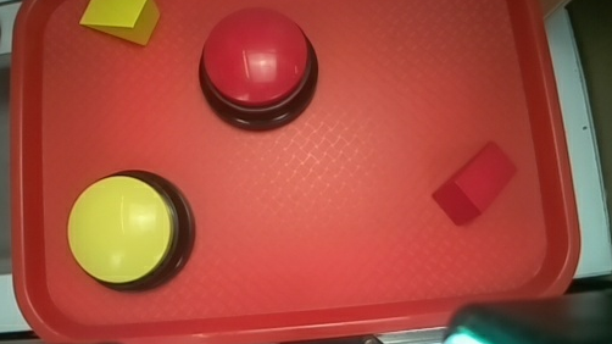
**In a mirrored copy of the camera image, which side of the red button at 256,59 would the small red block at 476,183 appear on: right or left?**
left

**After the red button at 256,59 and the small red block at 476,183 trade places, the small red block at 476,183 ends up on which side of where it started in the image, right or left?**
left

